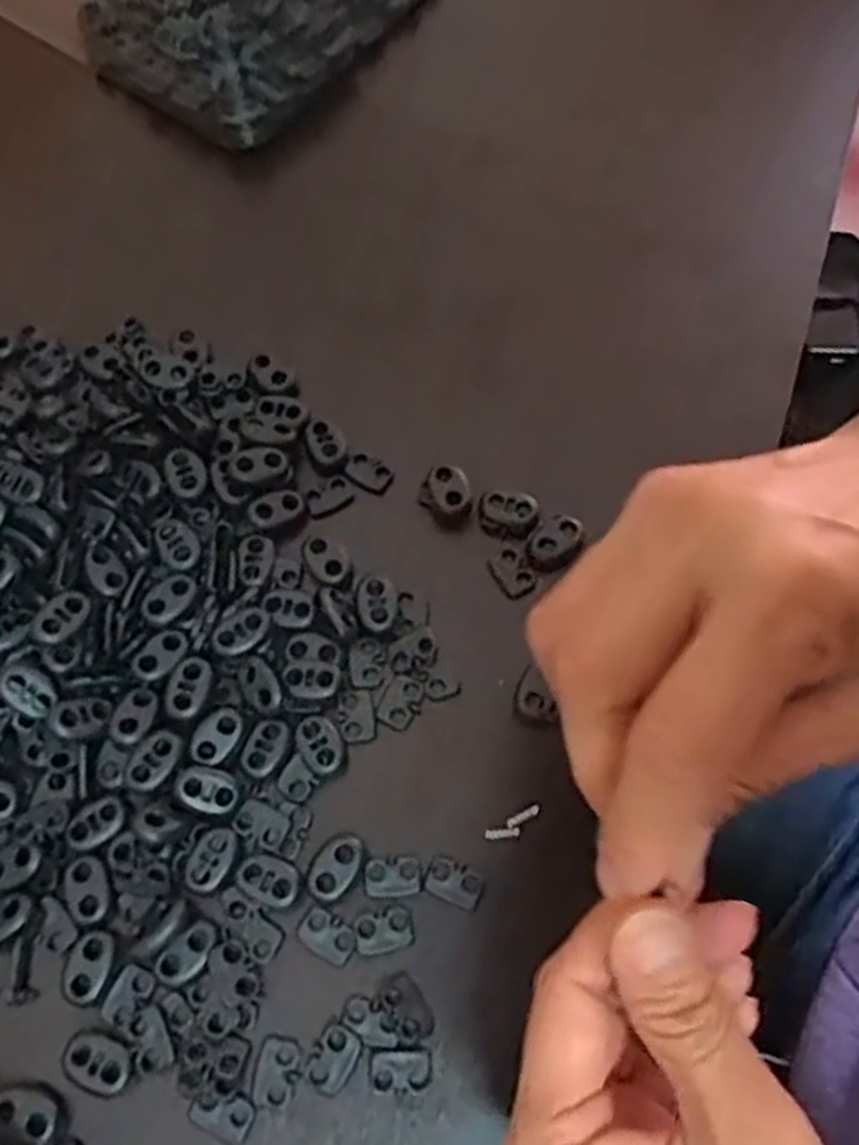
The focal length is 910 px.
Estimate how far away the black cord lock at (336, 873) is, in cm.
28.9
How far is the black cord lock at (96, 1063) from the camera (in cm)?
26.8
